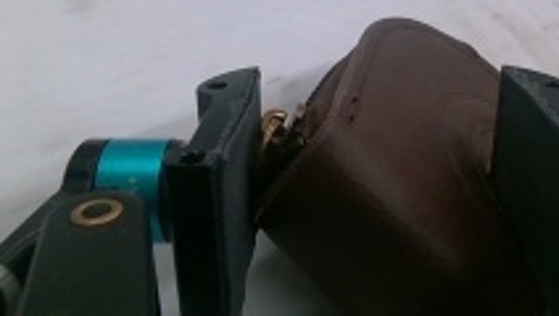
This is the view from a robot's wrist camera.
estimated depth of pixel (291, 230): 9.1 centimetres
depth at pixel (470, 275): 8.4 centimetres
farther object (pixel (473, 211) | pixel (130, 82)): Pixel (130, 82)
pixel (320, 27) compared to pixel (433, 161), nearer: Pixel (433, 161)
pixel (309, 227) depth from viewpoint: 8.9 centimetres
